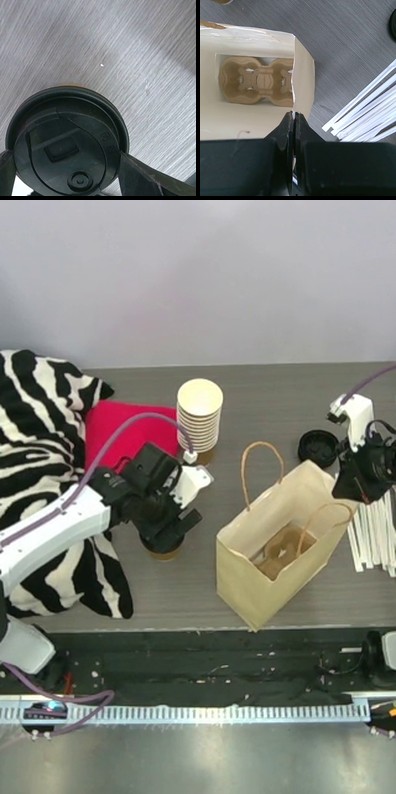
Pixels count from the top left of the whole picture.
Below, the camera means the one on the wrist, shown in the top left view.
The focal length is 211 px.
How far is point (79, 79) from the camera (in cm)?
22.3
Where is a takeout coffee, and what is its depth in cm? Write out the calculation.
Location: (66, 141)
Edge pixels: (43, 195), (89, 89)
Apparent span = sqrt((89 - 43)^2 + (195 - 89)^2) = 116 px
Real span: about 8.3 cm
Depth = focal length * real span / apparent span = 211 * 8.3 / 116 = 15.1 cm
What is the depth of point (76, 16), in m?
0.20
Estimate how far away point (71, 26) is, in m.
0.20
